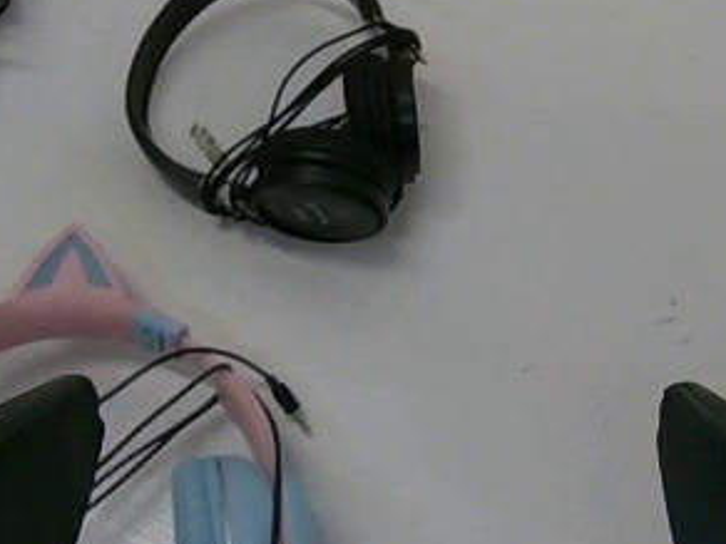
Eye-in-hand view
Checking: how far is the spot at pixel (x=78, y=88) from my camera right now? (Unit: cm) about 53.7 centimeters
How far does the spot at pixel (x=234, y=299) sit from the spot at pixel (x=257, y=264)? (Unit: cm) about 2.2 centimeters
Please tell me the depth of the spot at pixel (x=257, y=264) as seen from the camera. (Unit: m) about 0.498 meters
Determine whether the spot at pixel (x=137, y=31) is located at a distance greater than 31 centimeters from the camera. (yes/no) yes
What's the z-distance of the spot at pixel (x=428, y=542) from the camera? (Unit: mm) about 444 millimeters
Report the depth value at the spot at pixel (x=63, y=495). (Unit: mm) about 137 millimeters
